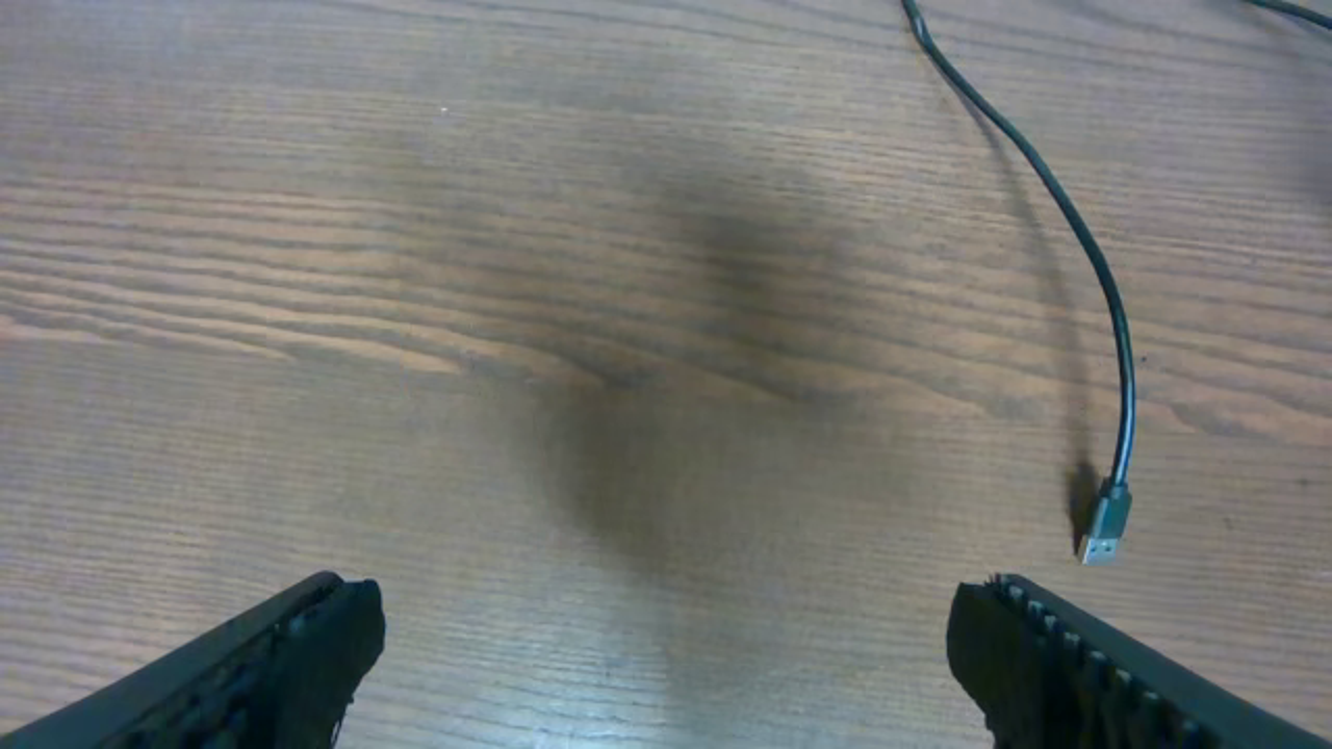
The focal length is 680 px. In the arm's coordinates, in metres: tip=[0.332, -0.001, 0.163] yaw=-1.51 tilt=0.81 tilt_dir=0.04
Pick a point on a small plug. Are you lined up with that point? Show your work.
Small plug: at (1097, 548)
Going straight down, the gripper lands at: (660, 623)
Gap right in the picture ≈ 0.170 m
Gap up in the picture ≈ 0.028 m
Picture right, in the arm's axes = (cos(yaw), sin(yaw)) = (cos(-1.51), sin(-1.51)) = (0.061, -0.998)
Picture up, in the arm's axes = (-sin(yaw), cos(yaw)) = (0.998, 0.061)
Move = gap right * picture right + gap up * picture up = 0.170 * (0.061, -0.998) + 0.028 * (0.998, 0.061) = (0.038, -0.168) m
Target = tip + move = (0.332, -0.001) + (0.038, -0.168) = (0.370, -0.169) m
Distance to move = sqrt(0.038^2 + (-0.168)^2) = 0.172 m
Lined up (within 0.02 m)? 0.172 >= 0.02, so no
